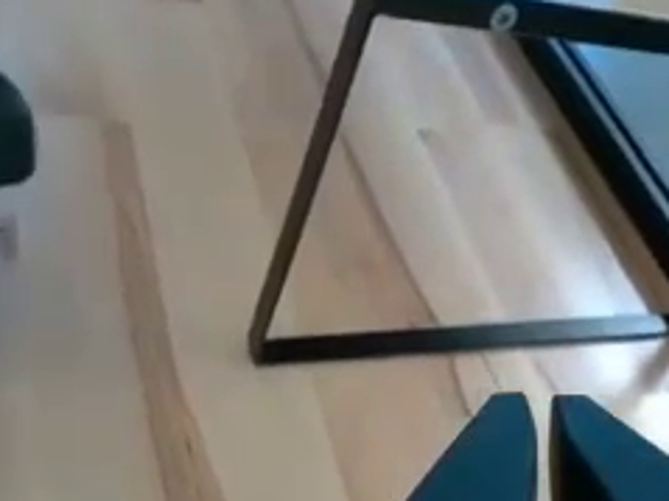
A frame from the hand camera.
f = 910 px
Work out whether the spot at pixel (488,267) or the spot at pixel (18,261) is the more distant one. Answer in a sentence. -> Of the spot at pixel (488,267) and the spot at pixel (18,261), the camera is farther from the spot at pixel (488,267).
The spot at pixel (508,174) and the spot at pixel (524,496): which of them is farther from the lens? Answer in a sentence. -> Looking at the spot at pixel (508,174) and the spot at pixel (524,496), the one further back is the spot at pixel (508,174).
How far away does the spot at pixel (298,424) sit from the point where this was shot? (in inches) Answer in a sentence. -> The scene depth at the spot at pixel (298,424) is 11.7 in.
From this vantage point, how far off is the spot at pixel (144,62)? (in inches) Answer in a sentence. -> The z-distance from the camera to the spot at pixel (144,62) is 16.4 in.
